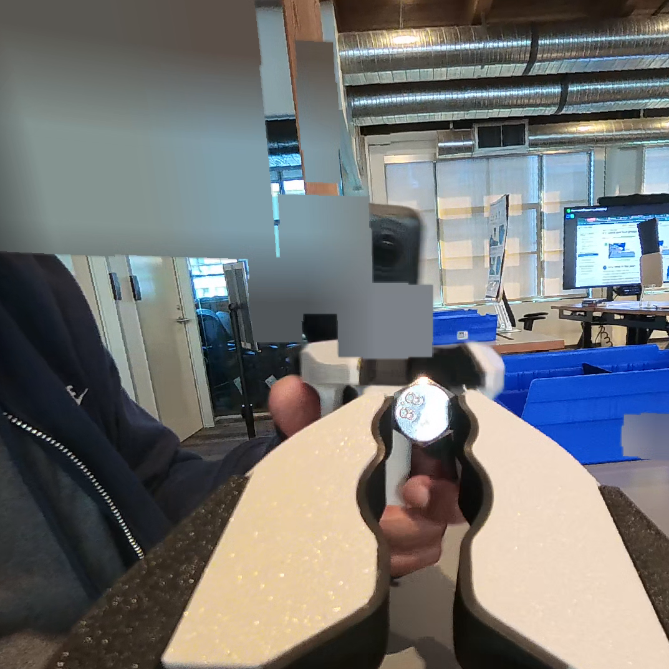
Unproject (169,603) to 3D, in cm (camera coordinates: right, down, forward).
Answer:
(-2.3, 3.8, 6.9)

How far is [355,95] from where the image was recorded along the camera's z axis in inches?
209.29

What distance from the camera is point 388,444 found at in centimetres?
12.0

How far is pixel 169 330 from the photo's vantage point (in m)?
4.083

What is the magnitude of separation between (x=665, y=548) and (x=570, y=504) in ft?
0.055

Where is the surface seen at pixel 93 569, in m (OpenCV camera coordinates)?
(-0.136, 0.139, 0.297)

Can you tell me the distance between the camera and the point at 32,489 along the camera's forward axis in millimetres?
285

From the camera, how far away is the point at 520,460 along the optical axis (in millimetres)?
93

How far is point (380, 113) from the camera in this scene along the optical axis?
5.369 meters

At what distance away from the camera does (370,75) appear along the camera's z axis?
471.0 centimetres

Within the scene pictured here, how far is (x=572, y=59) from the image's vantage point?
448.9cm

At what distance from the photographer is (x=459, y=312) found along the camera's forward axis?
251.6cm

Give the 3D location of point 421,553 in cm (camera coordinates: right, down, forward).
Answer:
(4.6, 11.5, 24.1)
